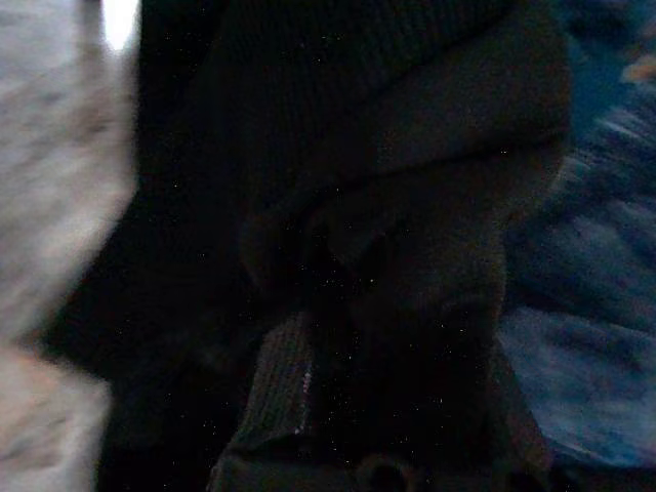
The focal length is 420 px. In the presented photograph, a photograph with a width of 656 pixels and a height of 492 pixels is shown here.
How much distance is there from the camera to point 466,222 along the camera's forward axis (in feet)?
0.184

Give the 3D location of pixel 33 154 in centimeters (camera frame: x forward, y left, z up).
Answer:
(84.3, 59.6, 17.3)

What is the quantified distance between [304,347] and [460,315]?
2.4cm

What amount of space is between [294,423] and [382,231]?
29mm

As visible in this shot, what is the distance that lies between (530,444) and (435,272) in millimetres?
27

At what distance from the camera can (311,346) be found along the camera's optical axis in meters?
0.064

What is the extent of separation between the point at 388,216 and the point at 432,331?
0.056ft

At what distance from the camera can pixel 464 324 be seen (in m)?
0.057

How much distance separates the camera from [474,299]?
0.056 metres

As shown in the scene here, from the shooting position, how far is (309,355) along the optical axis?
0.209ft

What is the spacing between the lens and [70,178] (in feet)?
2.739

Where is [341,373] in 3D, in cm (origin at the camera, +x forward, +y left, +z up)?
(6.0, -0.2, -1.9)

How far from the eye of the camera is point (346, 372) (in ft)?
0.197

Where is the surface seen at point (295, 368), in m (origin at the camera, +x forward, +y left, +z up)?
(0.063, 0.005, -0.019)

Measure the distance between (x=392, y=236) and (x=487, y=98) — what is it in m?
0.023

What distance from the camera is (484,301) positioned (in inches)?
2.21

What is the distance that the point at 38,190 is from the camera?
0.811 m
